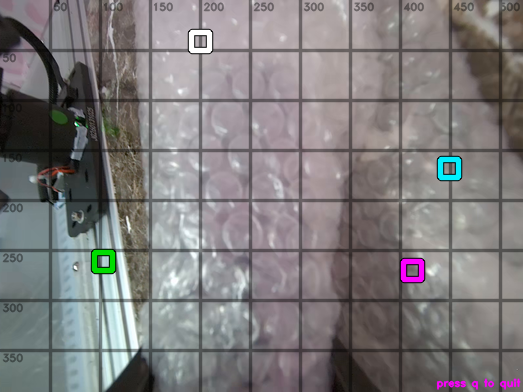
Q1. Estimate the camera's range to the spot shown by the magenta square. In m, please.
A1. Depth: 0.092 m.

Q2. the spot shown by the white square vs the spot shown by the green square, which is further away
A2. The spot shown by the green square, I'd say.

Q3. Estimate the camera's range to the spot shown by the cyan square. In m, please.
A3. Depth: 0.090 m.

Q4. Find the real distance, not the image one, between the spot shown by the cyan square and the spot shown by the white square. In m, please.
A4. Just about 0.099 m.

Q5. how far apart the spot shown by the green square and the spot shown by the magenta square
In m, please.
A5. ~0.242 m

